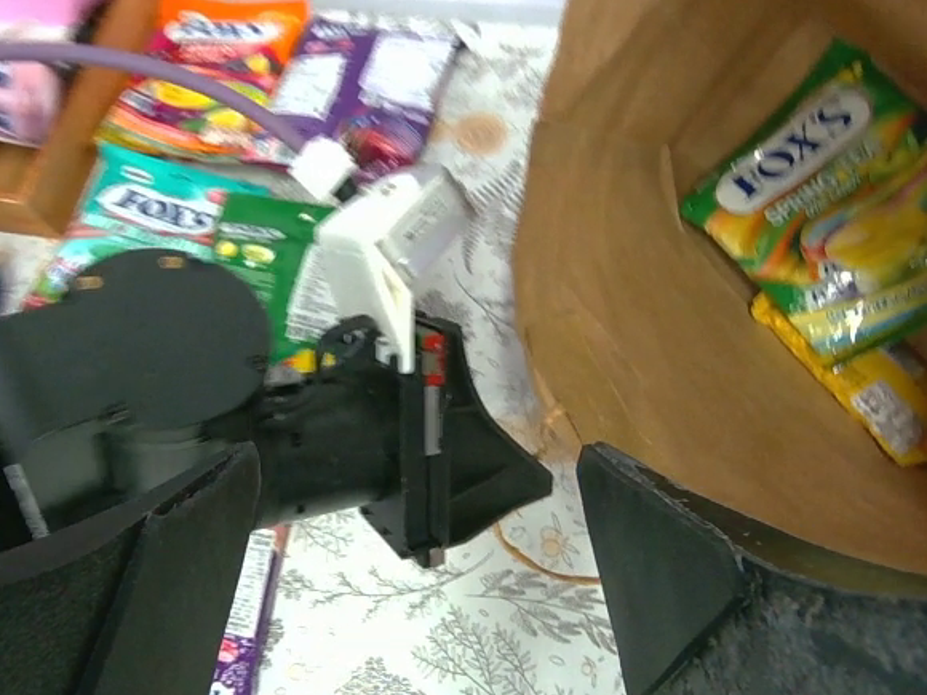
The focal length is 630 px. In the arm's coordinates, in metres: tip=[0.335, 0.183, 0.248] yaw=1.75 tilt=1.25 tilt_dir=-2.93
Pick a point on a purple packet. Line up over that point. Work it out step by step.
Purple packet: at (363, 87)
Spot straight below the gripper: (451, 529)
Offset right in the image ≈ -0.064 m
Offset up in the image ≈ 0.336 m
Image right, in the arm's axes = (cos(yaw), sin(yaw)) = (cos(1.75), sin(1.75)) = (-0.178, 0.984)
Image up, in the arm's axes = (-sin(yaw), cos(yaw)) = (-0.984, -0.178)
Move = offset right × image right + offset up × image up = -0.064 × (-0.178, 0.984) + 0.336 × (-0.984, -0.178) = (-0.319, -0.123) m
Goal = tip + move = (0.335, 0.183) + (-0.319, -0.123) = (0.016, 0.060) m
Distance to move = √((-0.319)² + (-0.123)²) = 0.342 m
Lined up already (within 0.02 m)? 0.342 ≥ 0.02, so no
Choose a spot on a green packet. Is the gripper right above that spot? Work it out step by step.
Green packet: at (815, 205)
Spot straight below the gripper: (451, 529)
Offset right in the image ≈ 0.229 m
Offset up in the image ≈ 0.208 m
Image right, in the arm's axes = (cos(yaw), sin(yaw)) = (cos(1.75), sin(1.75)) = (-0.178, 0.984)
Image up, in the arm's axes = (-sin(yaw), cos(yaw)) = (-0.984, -0.178)
Move = offset right × image right + offset up × image up = 0.229 × (-0.178, 0.984) + 0.208 × (-0.984, -0.178) = (-0.245, 0.188) m
Goal = tip + move = (0.335, 0.183) + (-0.245, 0.188) = (0.090, 0.371) m
Distance to move = √((-0.245)² + 0.188²) = 0.309 m
Lined up (within 0.02 m)? 0.309 ≥ 0.02, so no
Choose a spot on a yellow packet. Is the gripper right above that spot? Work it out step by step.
Yellow packet: at (879, 385)
Spot straight below the gripper: (451, 529)
Offset right in the image ≈ 0.248 m
Offset up in the image ≈ 0.092 m
Image right, in the arm's axes = (cos(yaw), sin(yaw)) = (cos(1.75), sin(1.75)) = (-0.178, 0.984)
Image up, in the arm's axes = (-sin(yaw), cos(yaw)) = (-0.984, -0.178)
Move = offset right × image right + offset up × image up = 0.248 × (-0.178, 0.984) + 0.092 × (-0.984, -0.178) = (-0.135, 0.228) m
Goal = tip + move = (0.335, 0.183) + (-0.135, 0.228) = (0.200, 0.411) m
Distance to move = √((-0.135)² + 0.228²) = 0.265 m
Lined up (within 0.02 m)? 0.265 ≥ 0.02, so no
